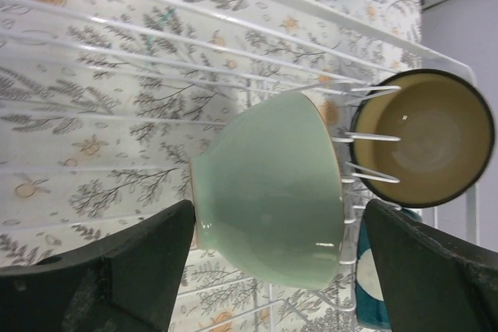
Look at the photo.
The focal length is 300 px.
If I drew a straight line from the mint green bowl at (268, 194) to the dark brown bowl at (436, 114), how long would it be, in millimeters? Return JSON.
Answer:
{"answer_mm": 226}
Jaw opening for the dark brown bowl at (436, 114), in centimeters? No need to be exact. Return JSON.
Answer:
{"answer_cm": 12}
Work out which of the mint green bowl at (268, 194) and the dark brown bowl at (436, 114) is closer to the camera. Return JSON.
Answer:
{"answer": "mint green bowl"}
